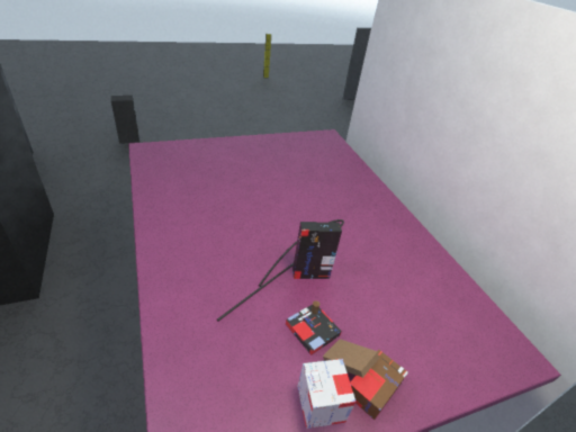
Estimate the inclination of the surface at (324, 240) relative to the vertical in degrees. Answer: 0°
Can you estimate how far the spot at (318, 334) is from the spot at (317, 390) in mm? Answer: 159 mm
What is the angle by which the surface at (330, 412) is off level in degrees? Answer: 90°
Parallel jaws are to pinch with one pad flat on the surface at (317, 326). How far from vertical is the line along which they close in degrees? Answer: 0°
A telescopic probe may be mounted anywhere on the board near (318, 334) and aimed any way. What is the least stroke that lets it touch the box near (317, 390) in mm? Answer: 56 mm
